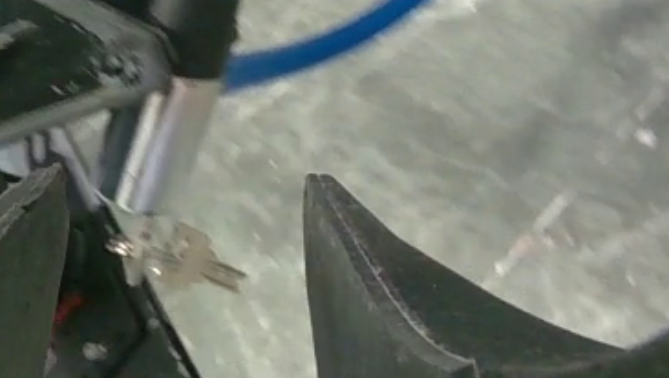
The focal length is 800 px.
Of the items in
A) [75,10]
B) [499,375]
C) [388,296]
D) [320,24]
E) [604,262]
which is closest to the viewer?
[499,375]

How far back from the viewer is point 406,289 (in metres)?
0.092

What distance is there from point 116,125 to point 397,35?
0.285 metres

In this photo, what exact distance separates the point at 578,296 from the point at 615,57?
108mm

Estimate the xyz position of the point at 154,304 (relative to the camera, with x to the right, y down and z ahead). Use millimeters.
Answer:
(-117, 74, 515)

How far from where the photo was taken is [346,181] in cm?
44.7

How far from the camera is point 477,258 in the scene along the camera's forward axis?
39.2 centimetres

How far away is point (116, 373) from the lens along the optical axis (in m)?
0.513

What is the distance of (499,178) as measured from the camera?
0.395m

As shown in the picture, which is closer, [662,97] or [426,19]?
[662,97]

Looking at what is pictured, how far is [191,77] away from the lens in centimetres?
18.0

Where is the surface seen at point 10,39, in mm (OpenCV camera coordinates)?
(-78, -36, 179)

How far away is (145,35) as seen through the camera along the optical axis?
17.0 cm

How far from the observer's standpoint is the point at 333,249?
0.108 meters

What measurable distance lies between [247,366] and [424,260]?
369 millimetres

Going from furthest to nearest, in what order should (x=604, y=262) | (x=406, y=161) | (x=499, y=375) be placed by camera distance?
(x=406, y=161) > (x=604, y=262) > (x=499, y=375)

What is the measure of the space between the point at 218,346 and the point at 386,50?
19.7cm

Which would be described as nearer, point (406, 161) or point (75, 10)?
point (75, 10)

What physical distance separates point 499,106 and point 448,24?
0.194 feet

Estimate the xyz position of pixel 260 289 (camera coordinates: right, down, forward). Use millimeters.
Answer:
(-44, 57, 463)

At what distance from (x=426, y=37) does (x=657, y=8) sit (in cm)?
11.6

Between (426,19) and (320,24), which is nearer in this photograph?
(426,19)

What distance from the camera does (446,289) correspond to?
9.3 centimetres
